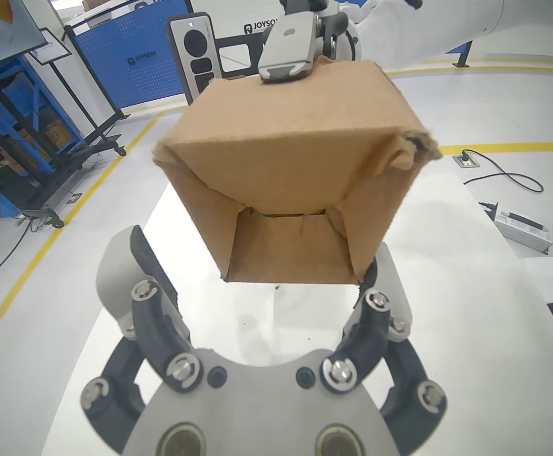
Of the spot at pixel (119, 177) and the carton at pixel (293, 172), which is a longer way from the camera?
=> The spot at pixel (119, 177).
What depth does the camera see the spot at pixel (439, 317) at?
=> 8.7 in.
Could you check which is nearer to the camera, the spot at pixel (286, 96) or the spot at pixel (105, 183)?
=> The spot at pixel (286, 96).
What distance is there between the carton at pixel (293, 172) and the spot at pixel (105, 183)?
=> 88.2 in.
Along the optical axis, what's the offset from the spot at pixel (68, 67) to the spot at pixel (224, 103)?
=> -79.6 in.
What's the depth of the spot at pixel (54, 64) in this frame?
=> 68.6 in.
